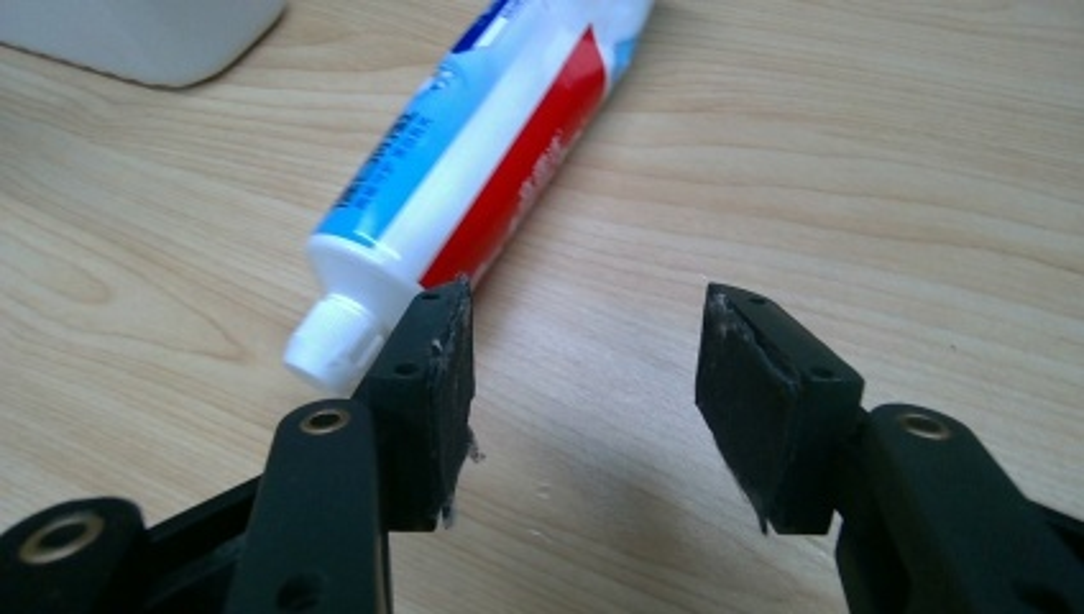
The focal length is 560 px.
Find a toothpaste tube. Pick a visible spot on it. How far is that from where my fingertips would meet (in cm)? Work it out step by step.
Where the fingertips would meet: pixel (584, 349), depth ≈ 11.2 cm
Toothpaste tube: pixel (415, 228), depth ≈ 12.1 cm
Forward = object depth - fingertip depth = 12.1 - 11.2 = 0.9 cm
Right of the fingertips ≈ -3.6 cm
Down from the fingertips ≈ -2.6 cm
Total distance = √(forward² + right² + down²) = √(0.9² + (-3.6)² + (-2.6)²) = 4.5 cm
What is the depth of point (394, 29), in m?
0.216
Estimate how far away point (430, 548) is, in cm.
12.2
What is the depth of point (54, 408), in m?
0.141
